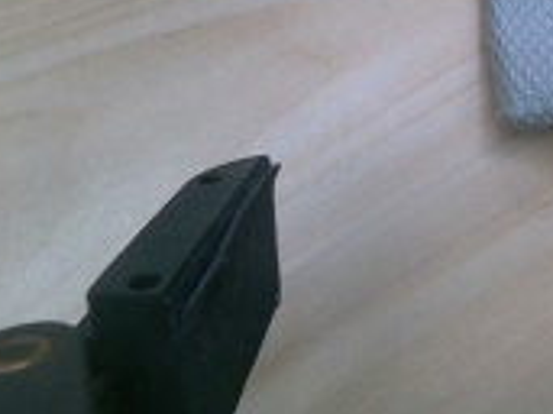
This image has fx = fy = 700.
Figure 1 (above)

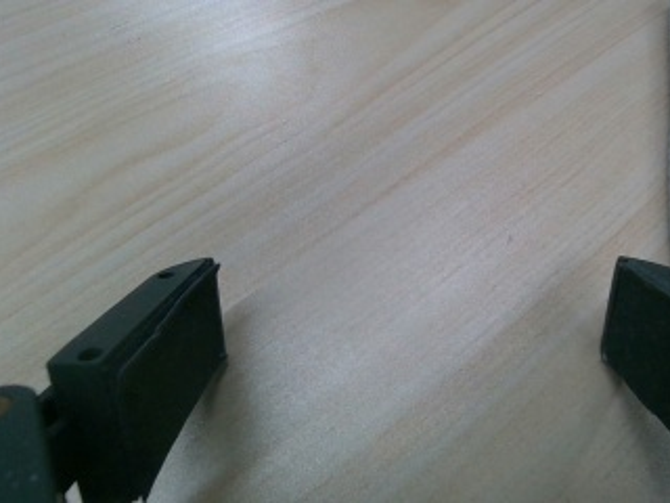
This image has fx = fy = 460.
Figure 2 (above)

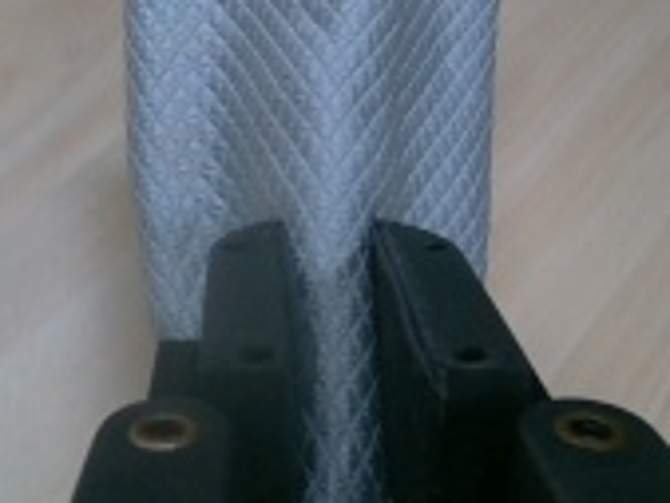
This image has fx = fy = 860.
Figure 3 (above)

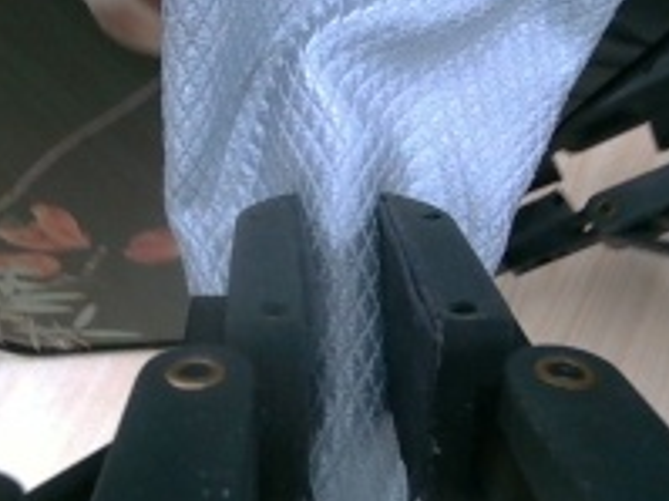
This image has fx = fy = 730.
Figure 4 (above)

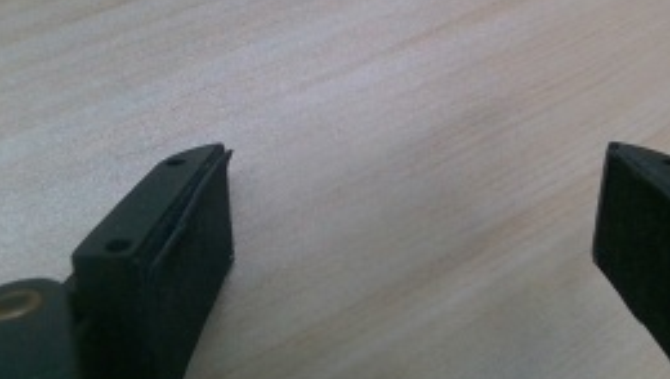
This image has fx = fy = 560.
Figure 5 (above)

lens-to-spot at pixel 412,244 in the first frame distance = 0.147 meters.
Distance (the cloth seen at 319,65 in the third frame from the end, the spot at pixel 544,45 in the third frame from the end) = 0.148 meters.
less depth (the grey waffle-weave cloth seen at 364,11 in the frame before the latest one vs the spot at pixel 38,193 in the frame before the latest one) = The grey waffle-weave cloth seen at 364,11 in the frame before the latest one.
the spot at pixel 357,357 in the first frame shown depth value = 0.141 meters.
